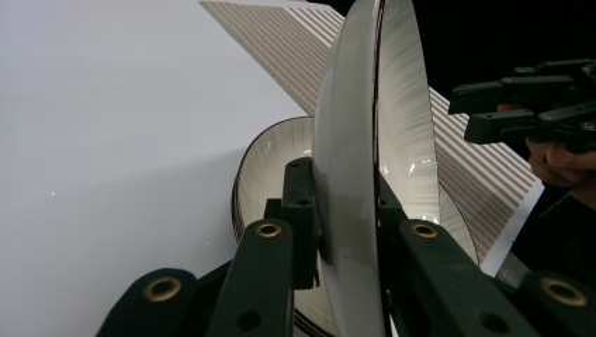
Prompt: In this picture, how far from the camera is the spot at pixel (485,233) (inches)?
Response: I'd estimate 12.1 in.

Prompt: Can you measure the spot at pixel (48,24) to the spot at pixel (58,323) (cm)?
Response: roughly 26.4 cm

